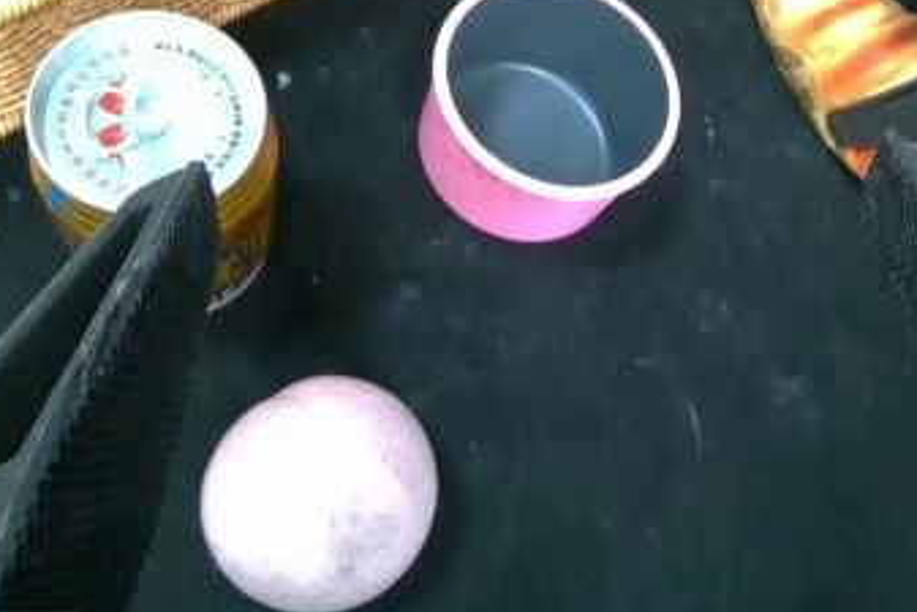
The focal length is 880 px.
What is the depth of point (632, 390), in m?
0.32
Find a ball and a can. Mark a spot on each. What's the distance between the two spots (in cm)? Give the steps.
Ball: at (319, 480), depth ≈ 24.2 cm
Can: at (145, 88), depth ≈ 23.3 cm
Gap in the image plane ≈ 11.6 cm
Depth gap = 24.2 - 23.3 = 0.9 cm
Distance = √(gap in the image plane² + depth gap²) = √(11.6² + 0.9²) = 11.6 cm
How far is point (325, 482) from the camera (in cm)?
24.2
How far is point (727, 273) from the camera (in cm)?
35.1
